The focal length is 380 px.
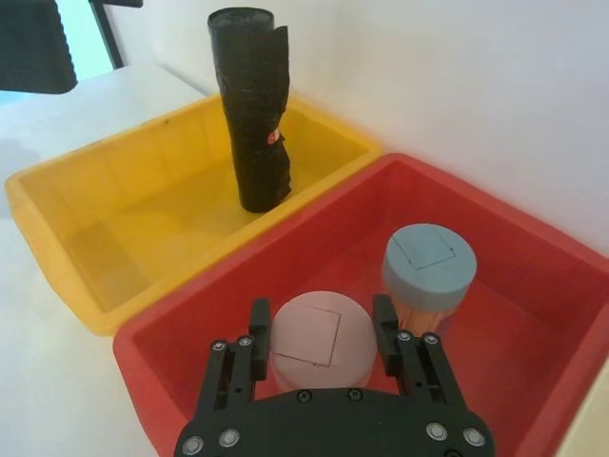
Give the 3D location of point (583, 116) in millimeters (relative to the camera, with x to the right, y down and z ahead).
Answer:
(156, -62, 205)

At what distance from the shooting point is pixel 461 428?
4.06 inches

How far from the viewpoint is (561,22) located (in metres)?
0.190

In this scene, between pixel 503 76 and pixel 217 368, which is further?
pixel 503 76

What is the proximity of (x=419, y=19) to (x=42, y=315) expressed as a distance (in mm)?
342

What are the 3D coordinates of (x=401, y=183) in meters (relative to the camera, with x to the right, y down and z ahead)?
(0.082, -0.037, 0.308)

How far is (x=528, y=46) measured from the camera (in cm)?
20.5

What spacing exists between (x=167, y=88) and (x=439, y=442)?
1.781 feet

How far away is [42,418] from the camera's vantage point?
0.228m

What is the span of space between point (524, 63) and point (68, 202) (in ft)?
1.173

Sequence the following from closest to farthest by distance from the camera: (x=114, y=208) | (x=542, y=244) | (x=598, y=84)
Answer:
(x=598, y=84) → (x=542, y=244) → (x=114, y=208)

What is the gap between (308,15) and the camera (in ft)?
1.061

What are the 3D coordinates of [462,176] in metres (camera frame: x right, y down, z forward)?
(0.123, -0.040, 0.283)

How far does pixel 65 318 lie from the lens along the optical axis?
275 millimetres

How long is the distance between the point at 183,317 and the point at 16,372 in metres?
0.130

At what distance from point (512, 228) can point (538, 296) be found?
0.054 m

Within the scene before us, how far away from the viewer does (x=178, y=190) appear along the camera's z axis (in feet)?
1.235

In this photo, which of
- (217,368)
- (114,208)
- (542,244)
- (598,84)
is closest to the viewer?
(217,368)

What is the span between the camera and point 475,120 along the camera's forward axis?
0.836 ft

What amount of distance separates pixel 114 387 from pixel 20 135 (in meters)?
0.378

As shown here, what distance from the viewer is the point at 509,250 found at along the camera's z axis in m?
0.264

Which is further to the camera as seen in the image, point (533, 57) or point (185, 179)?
point (185, 179)

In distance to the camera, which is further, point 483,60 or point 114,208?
point 114,208
